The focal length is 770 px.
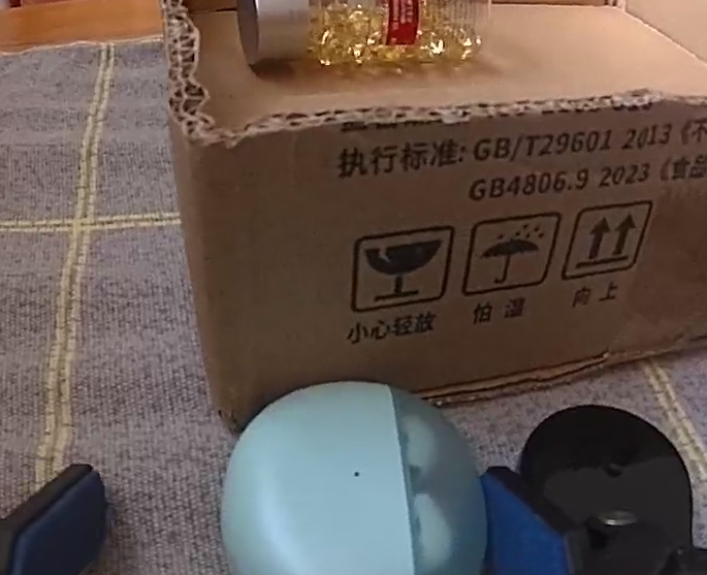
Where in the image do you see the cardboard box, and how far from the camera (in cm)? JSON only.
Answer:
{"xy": [508, 245], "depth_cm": 15.6}

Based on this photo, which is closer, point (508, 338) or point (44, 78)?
point (508, 338)

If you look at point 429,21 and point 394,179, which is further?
point 429,21

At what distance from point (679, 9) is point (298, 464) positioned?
12.81 inches

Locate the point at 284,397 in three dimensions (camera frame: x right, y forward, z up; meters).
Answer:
(-0.015, 0.167, -0.024)

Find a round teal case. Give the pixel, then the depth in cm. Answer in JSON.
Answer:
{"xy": [343, 523], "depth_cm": 13.1}

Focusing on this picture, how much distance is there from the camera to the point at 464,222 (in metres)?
0.149

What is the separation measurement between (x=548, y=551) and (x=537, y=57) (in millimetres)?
263

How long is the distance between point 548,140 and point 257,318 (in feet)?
0.217

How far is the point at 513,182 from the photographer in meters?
0.146

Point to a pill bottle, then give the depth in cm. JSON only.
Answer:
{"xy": [374, 7], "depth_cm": 27.2}

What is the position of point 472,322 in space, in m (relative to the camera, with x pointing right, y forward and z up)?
(0.026, 0.169, -0.008)

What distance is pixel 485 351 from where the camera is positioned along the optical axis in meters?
0.178

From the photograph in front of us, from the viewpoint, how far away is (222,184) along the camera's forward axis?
12.9 cm

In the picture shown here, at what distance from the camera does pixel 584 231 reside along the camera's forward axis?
161 mm

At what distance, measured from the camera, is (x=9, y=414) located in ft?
0.564

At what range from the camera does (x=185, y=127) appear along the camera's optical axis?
0.416ft

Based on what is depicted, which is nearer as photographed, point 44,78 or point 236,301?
point 236,301

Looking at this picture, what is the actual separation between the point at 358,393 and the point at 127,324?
78mm

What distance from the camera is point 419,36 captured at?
285mm
